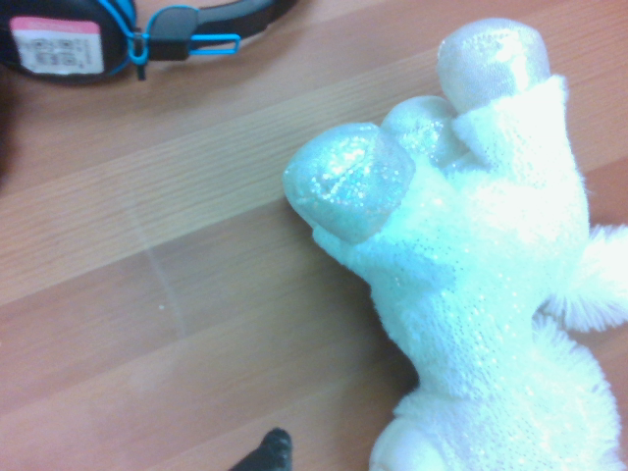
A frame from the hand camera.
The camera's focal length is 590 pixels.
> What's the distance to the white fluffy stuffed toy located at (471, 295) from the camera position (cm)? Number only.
20.7
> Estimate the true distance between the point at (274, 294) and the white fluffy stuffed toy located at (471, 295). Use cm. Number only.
9.7
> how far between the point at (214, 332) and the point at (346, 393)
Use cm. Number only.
6.5
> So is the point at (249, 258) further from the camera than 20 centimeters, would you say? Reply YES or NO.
YES
